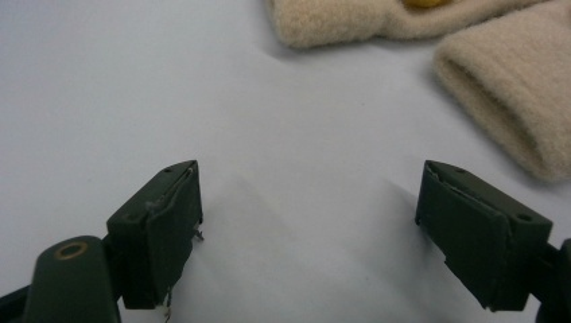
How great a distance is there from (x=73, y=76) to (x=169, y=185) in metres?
0.11

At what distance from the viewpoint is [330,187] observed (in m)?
0.11

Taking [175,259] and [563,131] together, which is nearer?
[175,259]

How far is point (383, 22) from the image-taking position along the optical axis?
5.57 inches

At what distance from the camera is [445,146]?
122 millimetres

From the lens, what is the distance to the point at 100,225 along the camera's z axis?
105 millimetres

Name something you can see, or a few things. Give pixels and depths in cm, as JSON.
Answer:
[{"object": "beige cuffs", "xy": [512, 86], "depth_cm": 11.2}]

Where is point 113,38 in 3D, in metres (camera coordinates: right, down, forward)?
(-0.090, -0.065, 0.153)

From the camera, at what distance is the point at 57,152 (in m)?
0.12

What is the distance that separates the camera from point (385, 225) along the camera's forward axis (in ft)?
0.34

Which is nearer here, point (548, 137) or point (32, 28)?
point (548, 137)

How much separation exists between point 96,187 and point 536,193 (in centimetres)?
17.0

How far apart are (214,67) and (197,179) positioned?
75 mm

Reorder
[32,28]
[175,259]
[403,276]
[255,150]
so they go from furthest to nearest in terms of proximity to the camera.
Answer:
[32,28]
[255,150]
[403,276]
[175,259]

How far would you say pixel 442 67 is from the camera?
0.431ft

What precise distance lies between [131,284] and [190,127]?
0.249 ft

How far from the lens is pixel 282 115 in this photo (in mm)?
129

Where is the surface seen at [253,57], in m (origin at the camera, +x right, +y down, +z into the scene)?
(-0.016, -0.052, 0.147)
